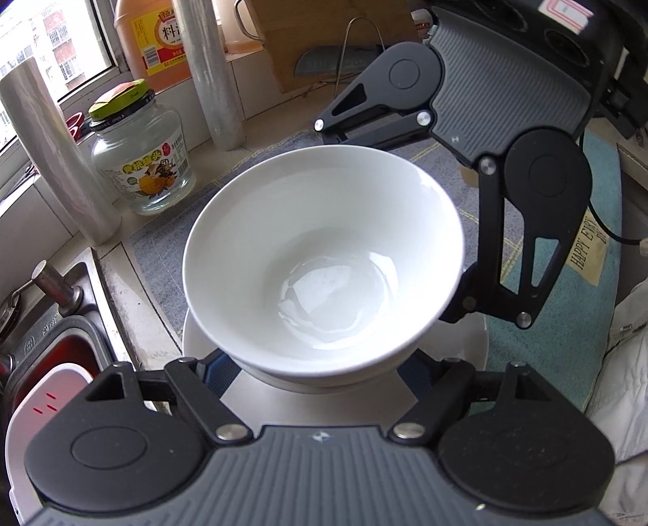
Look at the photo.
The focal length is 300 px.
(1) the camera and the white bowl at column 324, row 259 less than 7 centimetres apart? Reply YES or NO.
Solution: NO.
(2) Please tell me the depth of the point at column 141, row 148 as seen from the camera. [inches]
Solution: 10.0 inches.
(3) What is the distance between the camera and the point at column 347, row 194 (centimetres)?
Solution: 14.9 centimetres.
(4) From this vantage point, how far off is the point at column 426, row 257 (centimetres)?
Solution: 12.4 centimetres.
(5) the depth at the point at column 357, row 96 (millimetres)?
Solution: 150 millimetres.
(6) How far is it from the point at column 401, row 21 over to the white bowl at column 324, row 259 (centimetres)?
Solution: 56.8 centimetres.
